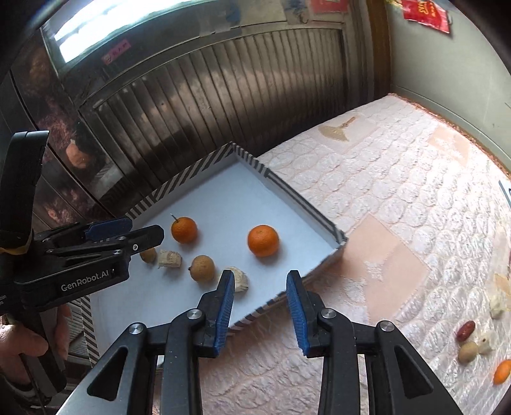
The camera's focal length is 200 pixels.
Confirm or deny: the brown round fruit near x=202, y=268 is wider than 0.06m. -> Nope.
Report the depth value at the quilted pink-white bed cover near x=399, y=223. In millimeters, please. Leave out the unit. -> 184
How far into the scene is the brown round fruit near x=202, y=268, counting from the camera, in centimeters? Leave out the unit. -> 18.8
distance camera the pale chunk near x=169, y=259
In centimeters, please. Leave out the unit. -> 20.1
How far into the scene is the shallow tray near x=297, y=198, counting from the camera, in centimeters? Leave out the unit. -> 20.1
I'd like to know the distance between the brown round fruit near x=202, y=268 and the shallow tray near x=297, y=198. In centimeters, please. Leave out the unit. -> 12.1
